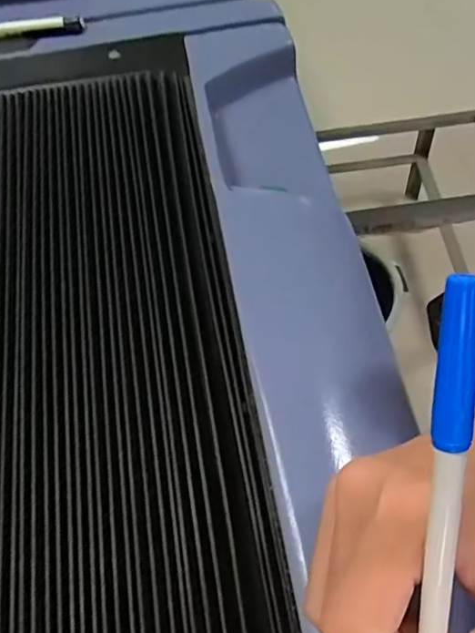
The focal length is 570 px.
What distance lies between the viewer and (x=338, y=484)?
0.663 ft

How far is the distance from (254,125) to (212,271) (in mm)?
146

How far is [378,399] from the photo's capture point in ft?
0.928

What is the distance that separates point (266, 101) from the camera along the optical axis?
1.368 ft

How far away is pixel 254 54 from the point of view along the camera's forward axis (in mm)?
430

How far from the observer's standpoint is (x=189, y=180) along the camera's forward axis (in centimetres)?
35.1

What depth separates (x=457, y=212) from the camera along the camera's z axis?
0.871 m

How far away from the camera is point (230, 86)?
0.404 metres

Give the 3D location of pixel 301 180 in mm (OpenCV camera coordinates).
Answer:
(47, -93, 403)

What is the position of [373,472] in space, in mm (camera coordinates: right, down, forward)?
(48, 55, 193)

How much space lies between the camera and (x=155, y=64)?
42.6cm

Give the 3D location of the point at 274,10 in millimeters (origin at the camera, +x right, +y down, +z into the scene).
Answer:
(29, -221, 431)

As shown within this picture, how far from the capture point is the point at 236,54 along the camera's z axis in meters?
0.431
